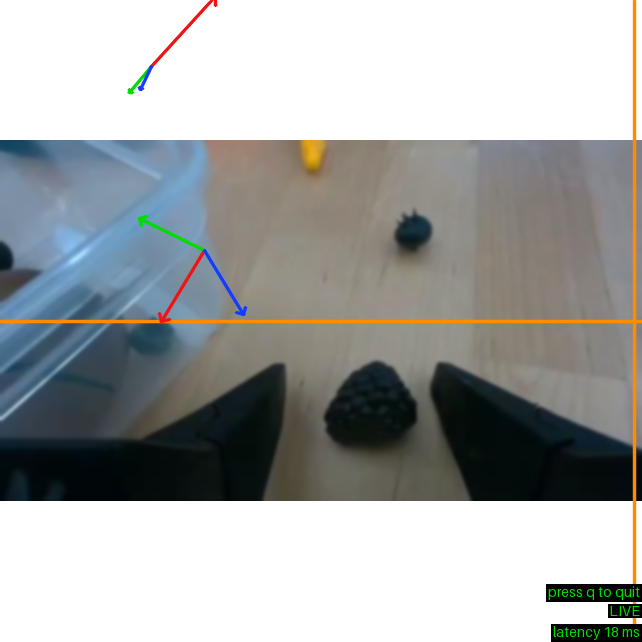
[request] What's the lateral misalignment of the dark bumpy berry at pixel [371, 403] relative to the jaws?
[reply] 0.4 centimetres right
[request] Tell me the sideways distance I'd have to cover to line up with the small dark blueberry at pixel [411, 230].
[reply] 2.6 centimetres right
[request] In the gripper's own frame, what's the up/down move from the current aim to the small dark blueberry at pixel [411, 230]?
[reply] 4.6 centimetres up
